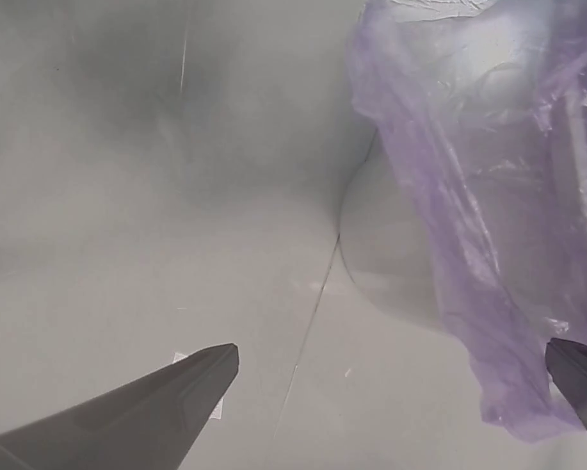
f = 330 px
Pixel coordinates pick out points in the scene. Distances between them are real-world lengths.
Tell me the distance between point (546, 450) and point (144, 42).
Around 0.682 meters.
Is point (144, 42) nearer than 0.2 meters to the camera or not? Reply YES or NO.
NO.
How far from the camera would you say point (205, 250) is?
Around 0.269 meters.
Compare the depth of point (157, 292) and point (546, 450). Which is farther?
Point (546, 450).
Point (362, 283) is less than 0.7 meters from camera, true? Reply YES or NO.
YES.
Estimate the distance from the camera to point (338, 283).
Around 0.295 meters.
is point (158, 91) closer than 0.1 meters to the camera
Reply YES or NO.
NO.
